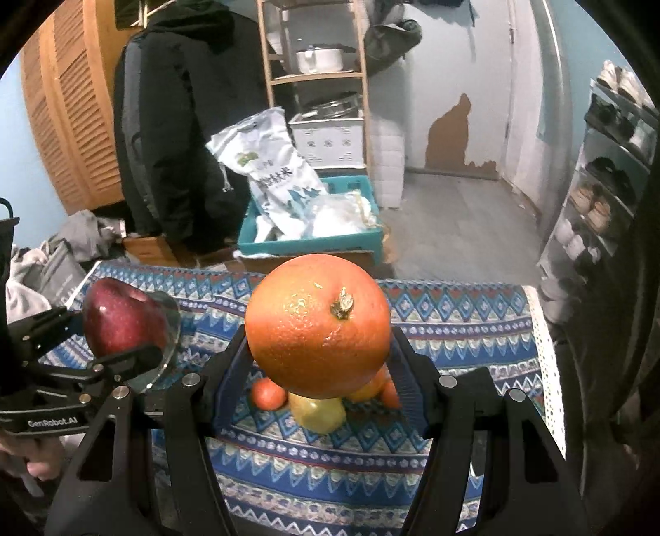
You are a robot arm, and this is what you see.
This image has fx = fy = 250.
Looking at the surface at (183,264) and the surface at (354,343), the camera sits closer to the surface at (354,343).
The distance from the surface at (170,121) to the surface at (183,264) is 67.1 cm.
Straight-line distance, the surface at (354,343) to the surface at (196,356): 35.8 cm.
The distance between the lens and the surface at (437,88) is 110.2 cm.
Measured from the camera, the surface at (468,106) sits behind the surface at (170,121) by 62.6 cm.
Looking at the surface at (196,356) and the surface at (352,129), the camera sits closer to the surface at (196,356).
